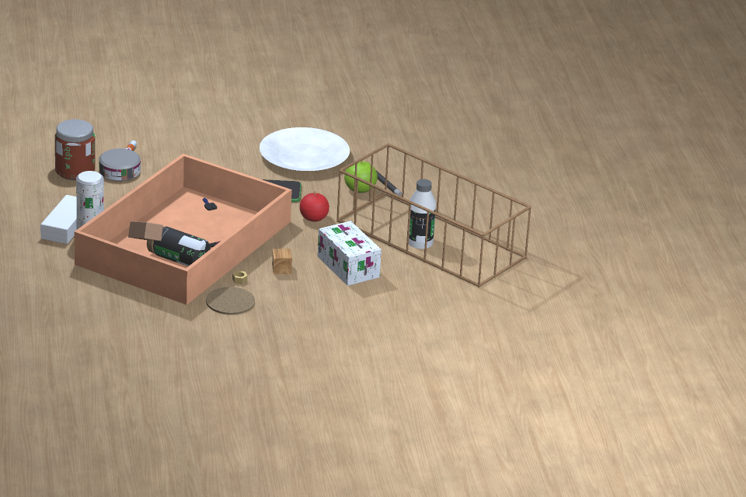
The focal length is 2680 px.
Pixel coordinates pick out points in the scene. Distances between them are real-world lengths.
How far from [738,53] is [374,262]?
1351mm

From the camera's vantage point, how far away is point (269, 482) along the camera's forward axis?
4.635 metres

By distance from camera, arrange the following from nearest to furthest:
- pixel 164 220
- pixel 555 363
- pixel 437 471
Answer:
pixel 437 471
pixel 555 363
pixel 164 220

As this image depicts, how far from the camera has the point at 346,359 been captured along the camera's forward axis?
4981 mm

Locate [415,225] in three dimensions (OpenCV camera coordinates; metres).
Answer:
(0.084, -0.045, 5.314)

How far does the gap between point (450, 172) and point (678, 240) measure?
48.4cm

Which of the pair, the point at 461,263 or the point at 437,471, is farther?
the point at 461,263

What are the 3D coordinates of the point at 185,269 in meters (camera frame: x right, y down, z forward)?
(-0.355, 0.040, 5.082)

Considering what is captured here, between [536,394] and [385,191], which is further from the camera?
[385,191]

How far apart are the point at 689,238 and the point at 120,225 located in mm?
1145

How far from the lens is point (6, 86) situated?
5.844 metres

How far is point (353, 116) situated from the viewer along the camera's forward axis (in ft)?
19.045

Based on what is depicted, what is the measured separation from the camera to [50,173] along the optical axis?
5.525 m

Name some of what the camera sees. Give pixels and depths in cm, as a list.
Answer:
- cube [282, 261]: 521.4 cm
- nut [239, 277]: 518.4 cm

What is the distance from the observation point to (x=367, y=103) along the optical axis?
5857 millimetres

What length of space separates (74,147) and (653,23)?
1.533 meters

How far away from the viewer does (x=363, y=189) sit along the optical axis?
5492 millimetres

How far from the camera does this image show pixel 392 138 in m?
5.726
